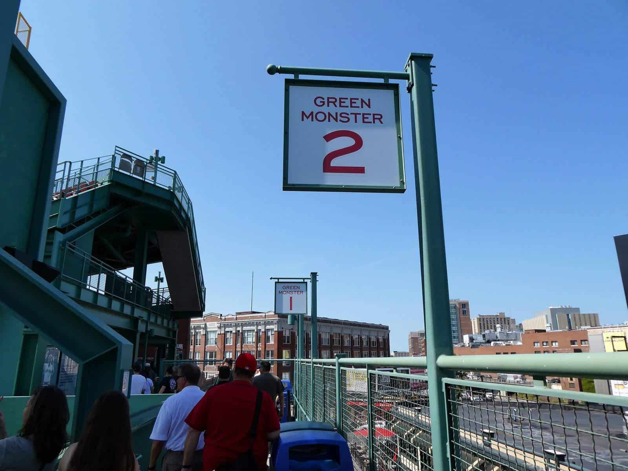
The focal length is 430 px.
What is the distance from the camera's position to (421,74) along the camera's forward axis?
358 centimetres

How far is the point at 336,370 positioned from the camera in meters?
5.66

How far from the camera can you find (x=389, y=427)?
365cm

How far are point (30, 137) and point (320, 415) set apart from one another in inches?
279

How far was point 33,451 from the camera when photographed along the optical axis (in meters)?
3.00

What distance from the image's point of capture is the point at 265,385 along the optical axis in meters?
8.91

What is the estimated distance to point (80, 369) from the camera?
4281 millimetres

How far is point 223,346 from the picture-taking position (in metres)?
75.5

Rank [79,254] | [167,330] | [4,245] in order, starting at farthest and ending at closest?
[167,330], [79,254], [4,245]

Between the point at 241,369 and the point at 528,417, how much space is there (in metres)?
2.93

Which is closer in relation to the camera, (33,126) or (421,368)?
(421,368)

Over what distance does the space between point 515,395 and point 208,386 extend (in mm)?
10510

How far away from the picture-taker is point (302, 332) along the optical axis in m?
21.2

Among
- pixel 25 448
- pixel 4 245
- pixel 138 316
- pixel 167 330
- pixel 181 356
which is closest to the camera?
pixel 25 448

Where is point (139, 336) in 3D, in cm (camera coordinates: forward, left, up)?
(2091, 843, -488)

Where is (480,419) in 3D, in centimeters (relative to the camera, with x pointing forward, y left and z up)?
(206, -79, -88)

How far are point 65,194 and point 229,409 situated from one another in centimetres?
1512

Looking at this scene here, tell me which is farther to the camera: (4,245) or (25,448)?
(4,245)

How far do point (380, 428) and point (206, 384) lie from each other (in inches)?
350

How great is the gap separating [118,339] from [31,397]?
1.16m

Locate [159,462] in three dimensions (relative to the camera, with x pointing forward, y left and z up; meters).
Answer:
(6.12, 2.18, -3.21)

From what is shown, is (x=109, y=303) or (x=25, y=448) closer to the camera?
(x=25, y=448)

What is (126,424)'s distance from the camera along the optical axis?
2697mm
